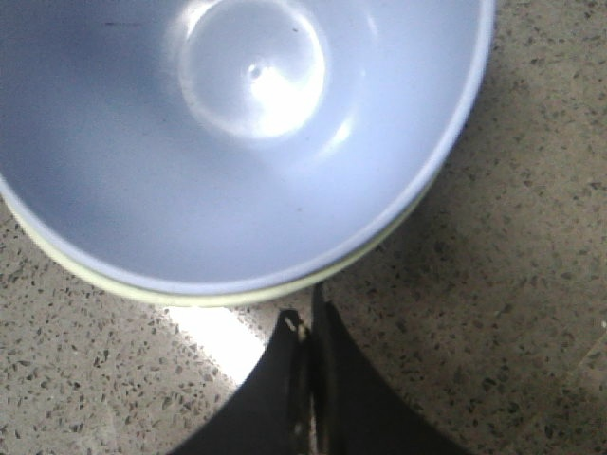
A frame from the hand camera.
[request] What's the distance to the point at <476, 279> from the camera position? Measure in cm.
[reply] about 15.6 cm
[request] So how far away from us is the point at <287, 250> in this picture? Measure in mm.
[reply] about 114 mm
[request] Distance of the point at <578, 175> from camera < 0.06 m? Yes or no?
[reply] no
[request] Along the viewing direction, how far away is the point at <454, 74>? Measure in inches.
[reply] about 4.3 in
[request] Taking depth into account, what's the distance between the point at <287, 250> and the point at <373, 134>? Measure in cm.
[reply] about 4.9 cm
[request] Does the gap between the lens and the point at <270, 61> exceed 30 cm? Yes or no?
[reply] no
